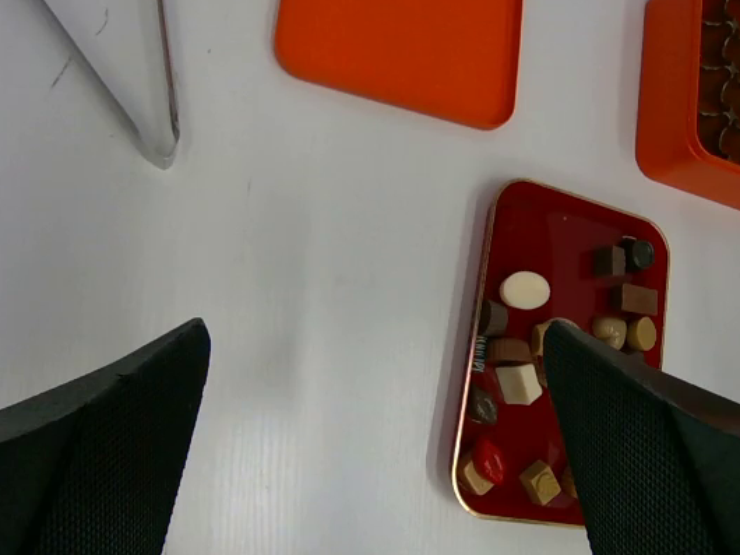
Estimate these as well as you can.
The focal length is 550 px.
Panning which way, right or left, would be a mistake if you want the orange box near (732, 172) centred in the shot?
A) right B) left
B
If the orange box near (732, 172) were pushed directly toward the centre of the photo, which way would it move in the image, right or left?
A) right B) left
B
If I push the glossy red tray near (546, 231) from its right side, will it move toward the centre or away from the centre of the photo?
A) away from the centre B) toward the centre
B
